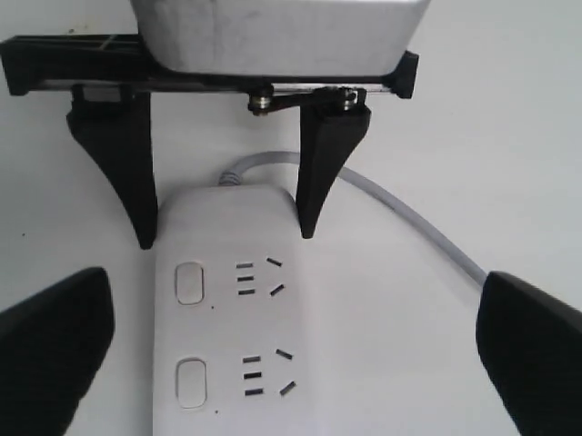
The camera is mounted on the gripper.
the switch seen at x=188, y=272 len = 2 cm
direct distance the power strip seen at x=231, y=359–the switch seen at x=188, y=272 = 4 cm
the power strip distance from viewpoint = 20 cm
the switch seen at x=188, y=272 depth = 21 cm
